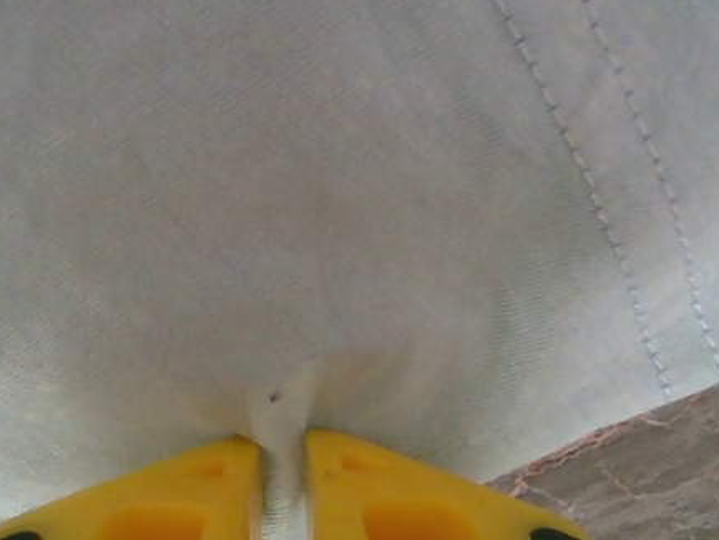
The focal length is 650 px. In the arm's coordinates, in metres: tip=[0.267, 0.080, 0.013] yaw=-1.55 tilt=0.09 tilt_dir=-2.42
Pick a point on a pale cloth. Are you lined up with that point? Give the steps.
Pale cloth: pixel (244, 155)
Where the gripper would land: (285, 459)
Error right in the picture ~ -0.005 m
Error up in the picture ~ 0.049 m
Picture right, in the arm's axes = (cos(yaw), sin(yaw)) = (cos(-1.55), sin(-1.55)) = (0.021, -1.000)
Picture up, in the arm's axes = (-sin(yaw), cos(yaw)) = (1.000, 0.021)
Move = error right * picture right + error up * picture up = -0.005 * (0.021, -1.000) + 0.049 * (1.000, 0.021) = (0.049, 0.006) m
Goal = tip + move = (0.267, 0.080) + (0.049, 0.006) = (0.316, 0.086) m
Length of the move = sqrt(0.049**2 + 0.006**2) = 0.049 m
Lined up (within 0.02 m)? 0.049 >= 0.02, so no
